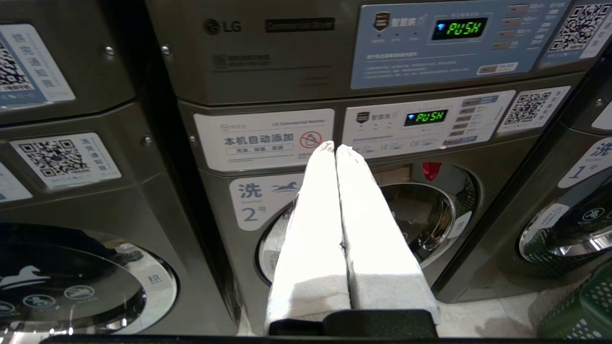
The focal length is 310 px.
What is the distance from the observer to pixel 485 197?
0.748 m

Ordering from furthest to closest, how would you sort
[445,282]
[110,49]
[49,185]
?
1. [445,282]
2. [49,185]
3. [110,49]

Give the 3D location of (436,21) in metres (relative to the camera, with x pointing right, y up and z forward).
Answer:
(0.158, 0.185, 0.375)

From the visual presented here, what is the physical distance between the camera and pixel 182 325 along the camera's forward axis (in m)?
0.920

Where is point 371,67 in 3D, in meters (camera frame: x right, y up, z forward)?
(0.084, 0.139, 0.404)

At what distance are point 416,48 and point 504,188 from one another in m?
0.590

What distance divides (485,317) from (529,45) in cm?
116.0

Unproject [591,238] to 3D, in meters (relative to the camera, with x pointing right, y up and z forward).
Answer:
(0.893, -0.198, 0.969)

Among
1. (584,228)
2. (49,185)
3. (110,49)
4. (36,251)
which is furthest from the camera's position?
(584,228)

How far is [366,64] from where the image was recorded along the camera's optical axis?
1.314ft

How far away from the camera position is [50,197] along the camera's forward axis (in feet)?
1.544

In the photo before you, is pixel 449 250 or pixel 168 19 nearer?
pixel 168 19

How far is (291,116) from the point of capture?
44.5 cm

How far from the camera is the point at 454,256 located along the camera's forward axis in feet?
3.511

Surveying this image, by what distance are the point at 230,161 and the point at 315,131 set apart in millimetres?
142

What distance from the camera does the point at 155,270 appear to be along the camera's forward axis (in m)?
0.690

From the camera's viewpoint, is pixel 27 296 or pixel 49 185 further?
pixel 27 296

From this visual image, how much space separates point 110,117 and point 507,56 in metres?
0.550

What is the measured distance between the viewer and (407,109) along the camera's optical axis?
0.470 meters

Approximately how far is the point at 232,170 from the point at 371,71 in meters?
0.260

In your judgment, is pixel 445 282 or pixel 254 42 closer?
pixel 254 42

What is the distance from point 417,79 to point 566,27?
0.741 feet

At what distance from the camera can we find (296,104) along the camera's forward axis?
432 millimetres
